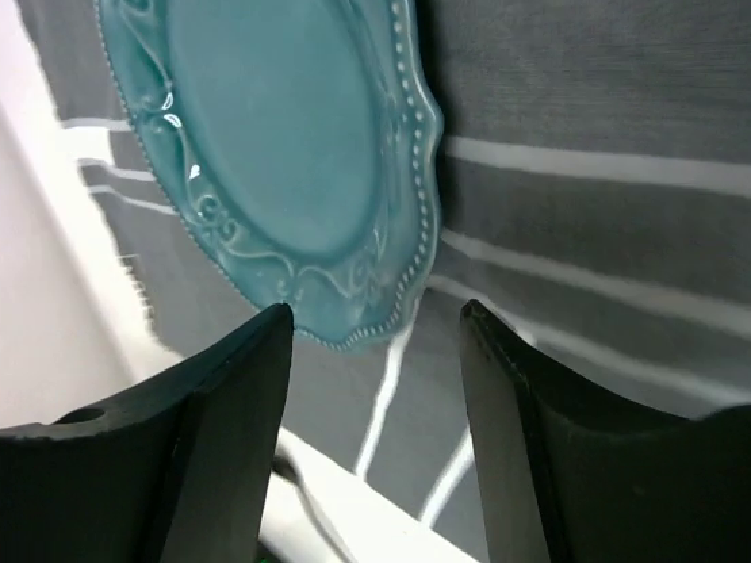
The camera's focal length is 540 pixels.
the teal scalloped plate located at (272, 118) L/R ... Left
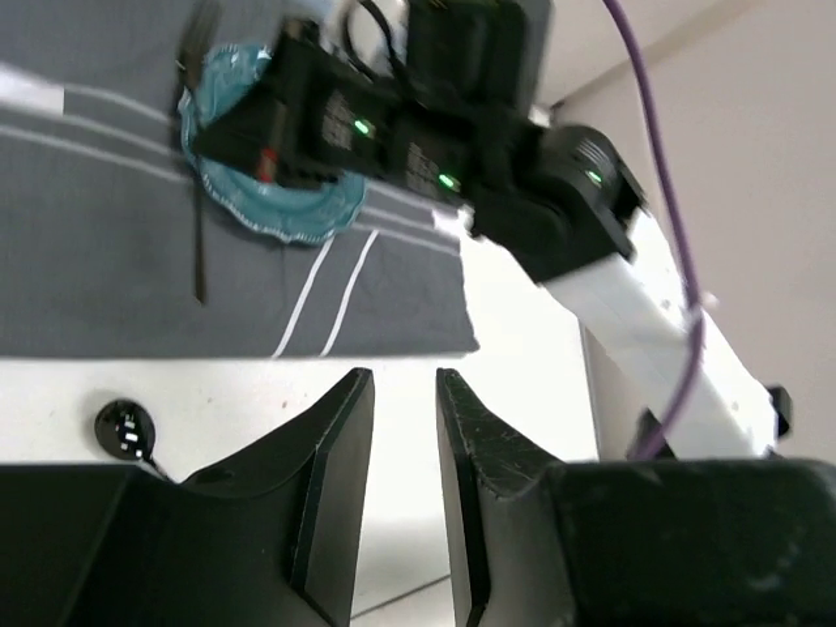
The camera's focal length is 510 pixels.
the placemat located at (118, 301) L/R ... Left
